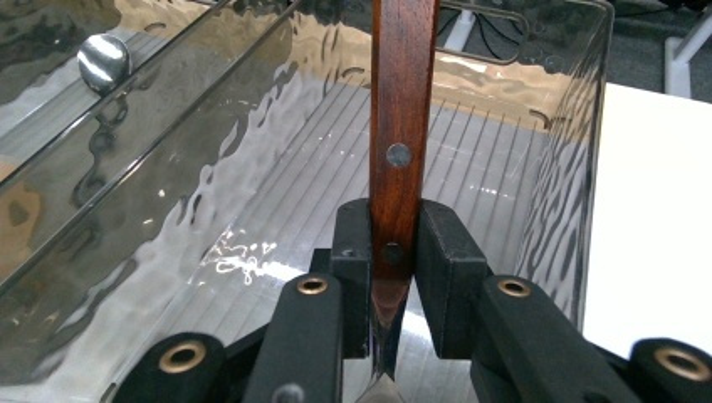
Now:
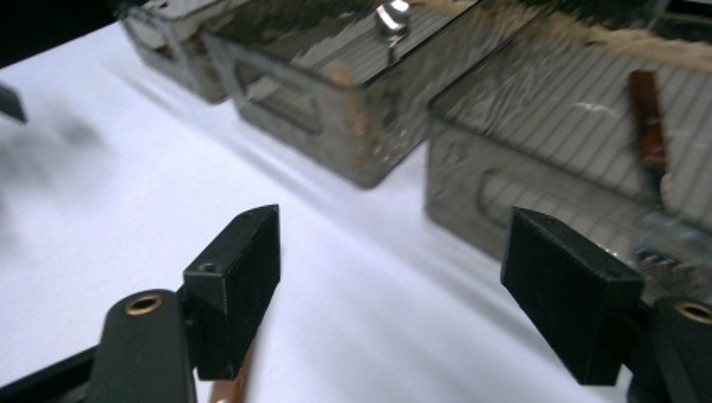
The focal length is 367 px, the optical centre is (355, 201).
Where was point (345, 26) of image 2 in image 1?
[34, 79]
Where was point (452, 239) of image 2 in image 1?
out of view
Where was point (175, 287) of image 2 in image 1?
out of view
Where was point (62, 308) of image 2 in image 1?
out of view
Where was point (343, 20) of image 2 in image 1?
[29, 73]
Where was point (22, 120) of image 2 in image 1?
out of view
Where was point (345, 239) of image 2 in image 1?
out of view
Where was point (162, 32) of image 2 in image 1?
out of view
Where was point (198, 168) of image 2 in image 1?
out of view
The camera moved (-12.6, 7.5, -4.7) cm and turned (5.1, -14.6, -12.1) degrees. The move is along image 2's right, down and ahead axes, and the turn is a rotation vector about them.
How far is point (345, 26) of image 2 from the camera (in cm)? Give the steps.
Match in image 1: (34, 79)
Lens distortion: small
With the camera's turn undone = (34, 79) rotated by (-5.1, 14.6, 12.1) degrees = (199, 85)
Shift in x = 199 - 345 = -146 px
Pixels from centre = 199 - 355 = -156 px
Depth = (focal length * move right - pixels from centre * move ahead) / shift = (367 * (-12.6) - (-156) * (-4.7)) / (-146) = (-4624.2 - 733.2) / (-146) = -5357.4 / (-146) = 36.7 cm
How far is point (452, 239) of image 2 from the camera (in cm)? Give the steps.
Match in image 1: out of view, so can't triangulate
Estimated depth ≈ 20.5 cm
